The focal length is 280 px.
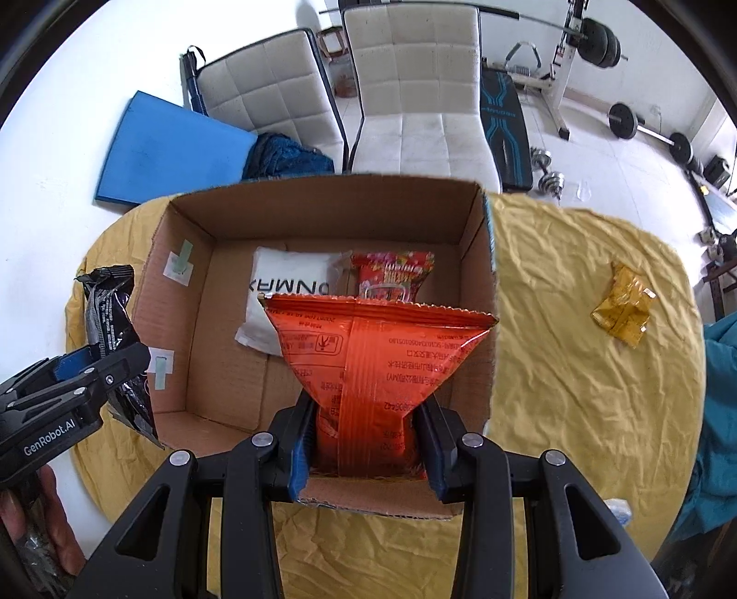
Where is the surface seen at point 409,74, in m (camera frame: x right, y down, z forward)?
(0.134, -0.737, 0.636)

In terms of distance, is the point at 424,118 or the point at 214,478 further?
the point at 424,118

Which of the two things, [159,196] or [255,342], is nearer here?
[255,342]

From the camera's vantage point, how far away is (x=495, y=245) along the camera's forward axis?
28.9 cm

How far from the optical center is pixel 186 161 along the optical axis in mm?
536

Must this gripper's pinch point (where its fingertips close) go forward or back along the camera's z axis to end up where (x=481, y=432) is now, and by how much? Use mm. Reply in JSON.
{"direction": "forward", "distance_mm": 28}

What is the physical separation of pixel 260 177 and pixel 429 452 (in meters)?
0.81

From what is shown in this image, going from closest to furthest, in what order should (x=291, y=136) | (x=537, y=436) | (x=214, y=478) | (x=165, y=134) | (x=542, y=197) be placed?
(x=214, y=478)
(x=537, y=436)
(x=165, y=134)
(x=291, y=136)
(x=542, y=197)

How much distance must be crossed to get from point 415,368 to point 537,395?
9.39 inches

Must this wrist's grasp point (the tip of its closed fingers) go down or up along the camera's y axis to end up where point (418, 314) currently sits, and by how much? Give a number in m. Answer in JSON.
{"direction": "up", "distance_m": 0.036}

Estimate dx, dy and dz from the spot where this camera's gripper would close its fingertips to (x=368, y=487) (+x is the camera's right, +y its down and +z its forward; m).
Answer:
(0.001, 0.102, 0.067)

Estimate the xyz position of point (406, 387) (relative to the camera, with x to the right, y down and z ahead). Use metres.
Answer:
(0.013, 0.023, 0.087)

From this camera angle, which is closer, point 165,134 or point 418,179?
point 418,179

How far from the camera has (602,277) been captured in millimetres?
257

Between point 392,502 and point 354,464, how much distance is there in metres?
0.12

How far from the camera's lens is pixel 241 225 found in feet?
0.99

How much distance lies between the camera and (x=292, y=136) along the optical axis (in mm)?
749

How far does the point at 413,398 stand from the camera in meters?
0.09

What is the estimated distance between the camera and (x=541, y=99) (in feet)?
4.04

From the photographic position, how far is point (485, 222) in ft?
0.62

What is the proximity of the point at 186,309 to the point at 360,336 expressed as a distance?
311 mm

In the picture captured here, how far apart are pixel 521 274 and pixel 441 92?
0.78m

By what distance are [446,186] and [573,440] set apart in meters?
0.29

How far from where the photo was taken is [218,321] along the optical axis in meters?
0.32

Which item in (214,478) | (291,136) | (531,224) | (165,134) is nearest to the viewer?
(214,478)

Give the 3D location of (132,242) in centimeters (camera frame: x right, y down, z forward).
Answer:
(-46.8, -14.3, 41.0)

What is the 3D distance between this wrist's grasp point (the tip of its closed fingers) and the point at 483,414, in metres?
0.09
